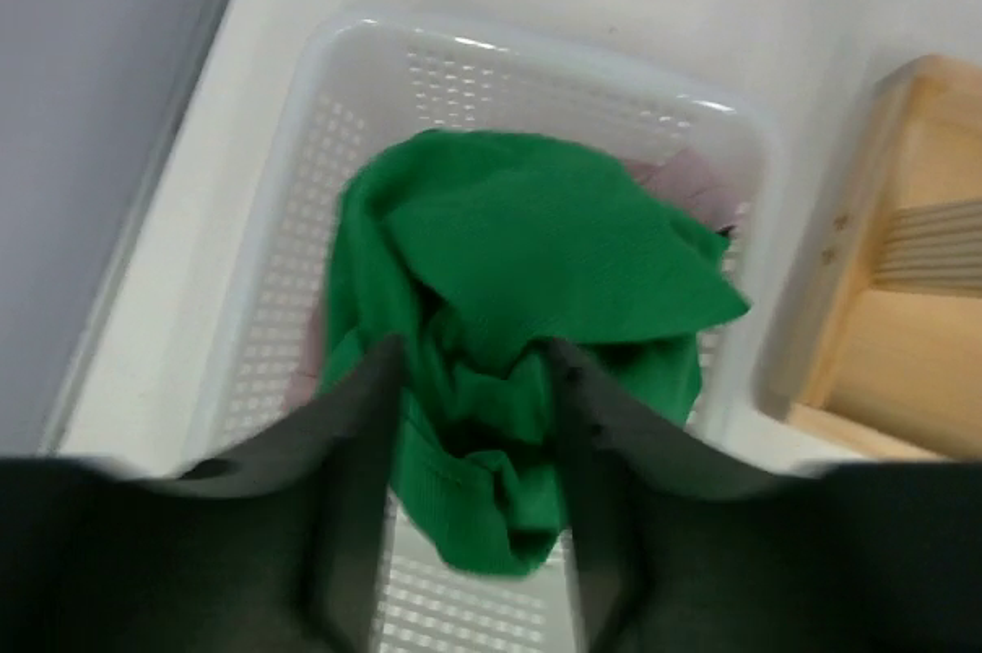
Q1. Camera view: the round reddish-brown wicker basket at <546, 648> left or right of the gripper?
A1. No round reddish-brown wicker basket in view

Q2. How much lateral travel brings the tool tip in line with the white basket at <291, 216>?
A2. 11 cm left

